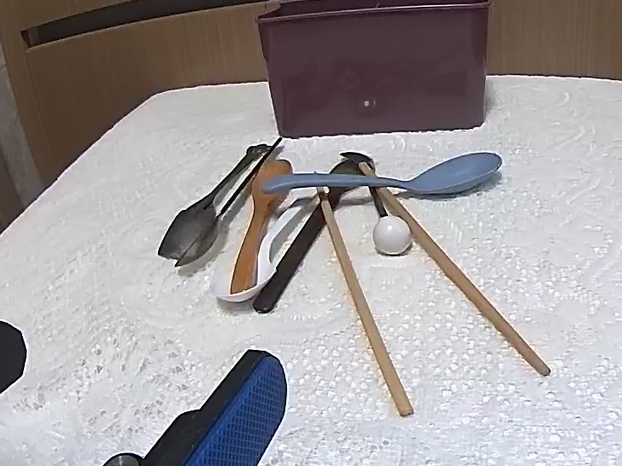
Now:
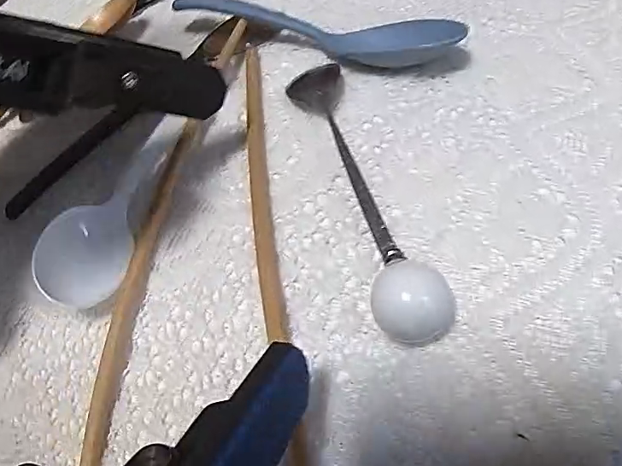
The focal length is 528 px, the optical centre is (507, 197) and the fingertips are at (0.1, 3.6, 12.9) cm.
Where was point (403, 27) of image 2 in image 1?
[461, 161]
